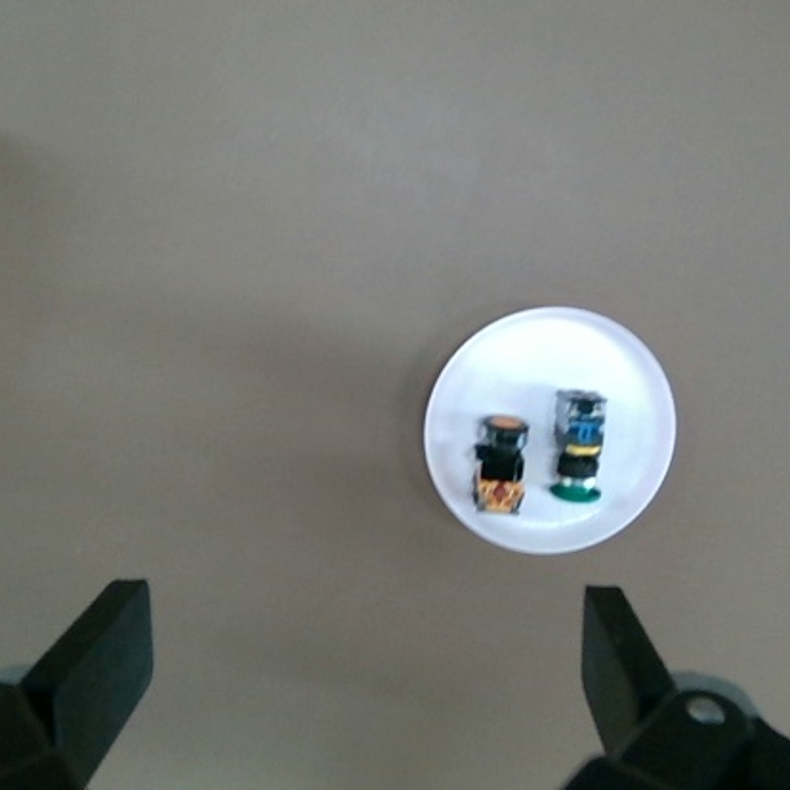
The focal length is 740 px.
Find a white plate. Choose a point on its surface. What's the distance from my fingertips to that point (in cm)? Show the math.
Where the fingertips would meet: at (373, 604), depth ~ 16.4 cm
White plate: at (529, 355), depth ~ 54.7 cm
Forward = object depth - fingertip depth = 54.7 - 16.4 = 38.3 cm
Right of the fingertips ~ 9.0 cm
Down from the fingertips ~ -4.4 cm
Distance = sqrt(forward**2 + right**2 + down**2) = sqrt(38.3**2 + 9.0**2 + (-4.4)**2) = 39.6 cm
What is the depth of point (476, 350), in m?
0.543
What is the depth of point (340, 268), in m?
0.542
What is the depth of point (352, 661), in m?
0.582
